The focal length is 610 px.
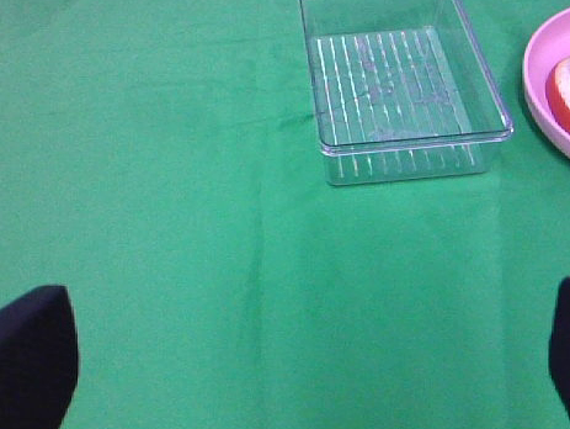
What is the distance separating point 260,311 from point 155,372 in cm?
7.1

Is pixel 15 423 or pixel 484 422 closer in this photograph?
pixel 15 423

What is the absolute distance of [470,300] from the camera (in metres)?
0.39

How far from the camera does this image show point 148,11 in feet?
1.89

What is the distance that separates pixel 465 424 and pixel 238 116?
0.921ft

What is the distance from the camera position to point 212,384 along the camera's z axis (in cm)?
37.0

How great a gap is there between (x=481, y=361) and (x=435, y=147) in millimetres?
141

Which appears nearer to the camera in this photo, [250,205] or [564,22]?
[250,205]

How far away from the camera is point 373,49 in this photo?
528 millimetres

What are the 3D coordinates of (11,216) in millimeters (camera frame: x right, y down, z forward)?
(-195, 0, 448)

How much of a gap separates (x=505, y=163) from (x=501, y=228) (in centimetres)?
6.0

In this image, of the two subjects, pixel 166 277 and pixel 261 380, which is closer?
pixel 261 380

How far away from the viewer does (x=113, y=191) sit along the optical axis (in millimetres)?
455

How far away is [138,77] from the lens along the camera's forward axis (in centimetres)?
52.6

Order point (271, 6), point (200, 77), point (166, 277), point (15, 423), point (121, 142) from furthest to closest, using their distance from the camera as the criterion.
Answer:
point (271, 6) → point (200, 77) → point (121, 142) → point (166, 277) → point (15, 423)

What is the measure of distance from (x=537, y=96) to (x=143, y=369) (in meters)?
0.34

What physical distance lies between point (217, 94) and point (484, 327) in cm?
27.9

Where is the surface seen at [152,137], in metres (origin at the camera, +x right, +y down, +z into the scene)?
(-0.105, -0.061, 0.484)

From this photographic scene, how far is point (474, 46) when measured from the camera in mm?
453

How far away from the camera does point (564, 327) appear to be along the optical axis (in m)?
0.12

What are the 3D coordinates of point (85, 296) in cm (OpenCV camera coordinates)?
(-12.9, 5.2, 40.8)

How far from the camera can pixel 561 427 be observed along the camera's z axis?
1.129 ft

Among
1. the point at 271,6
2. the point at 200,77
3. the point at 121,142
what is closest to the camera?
the point at 121,142
